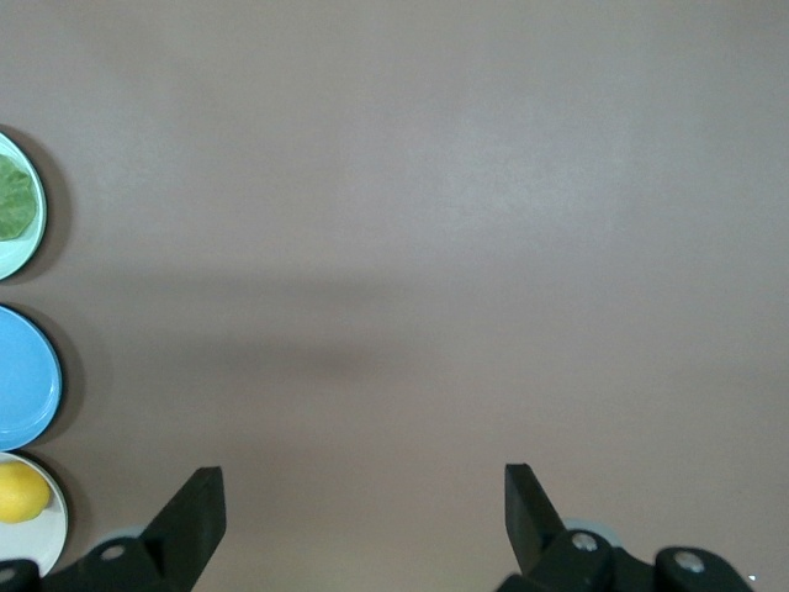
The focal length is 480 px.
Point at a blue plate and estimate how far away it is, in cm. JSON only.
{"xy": [31, 382], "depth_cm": 61.1}
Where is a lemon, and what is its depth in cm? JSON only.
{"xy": [22, 487], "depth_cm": 59.0}
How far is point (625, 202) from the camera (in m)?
0.552
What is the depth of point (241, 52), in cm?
54.9
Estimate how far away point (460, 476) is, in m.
0.609
